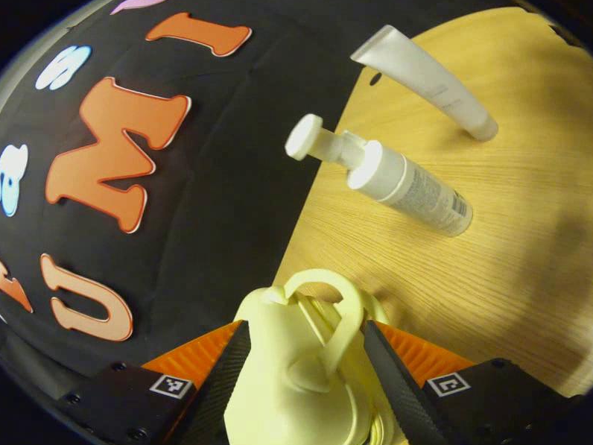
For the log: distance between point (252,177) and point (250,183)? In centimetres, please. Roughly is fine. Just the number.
2

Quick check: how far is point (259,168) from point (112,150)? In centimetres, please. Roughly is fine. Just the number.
39

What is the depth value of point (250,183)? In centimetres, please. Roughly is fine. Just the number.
58

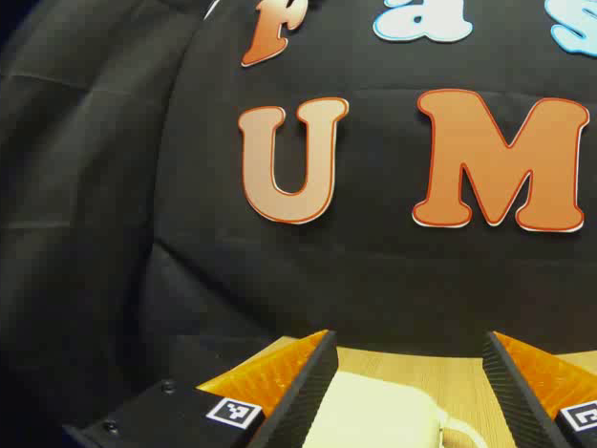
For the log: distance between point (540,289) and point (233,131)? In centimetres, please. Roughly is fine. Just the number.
81

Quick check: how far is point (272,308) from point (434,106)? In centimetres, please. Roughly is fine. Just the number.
64

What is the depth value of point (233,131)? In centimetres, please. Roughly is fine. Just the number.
71

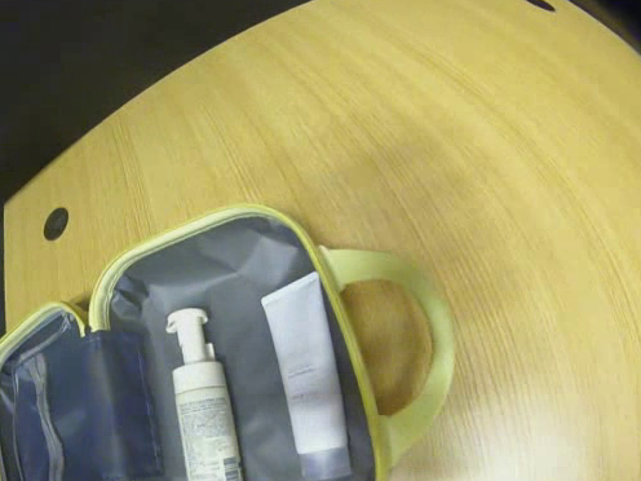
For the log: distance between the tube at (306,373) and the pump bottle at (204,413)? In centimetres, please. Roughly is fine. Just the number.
9

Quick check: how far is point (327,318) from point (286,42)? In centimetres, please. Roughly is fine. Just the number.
38

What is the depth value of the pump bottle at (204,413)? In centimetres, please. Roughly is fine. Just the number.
28

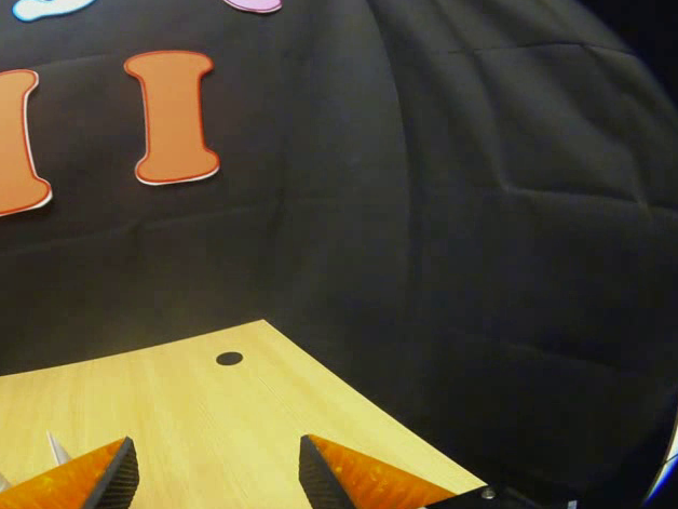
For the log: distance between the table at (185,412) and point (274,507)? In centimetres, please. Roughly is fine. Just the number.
24

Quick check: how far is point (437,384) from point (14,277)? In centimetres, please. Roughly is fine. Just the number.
100

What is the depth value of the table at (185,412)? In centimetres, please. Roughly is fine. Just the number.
43

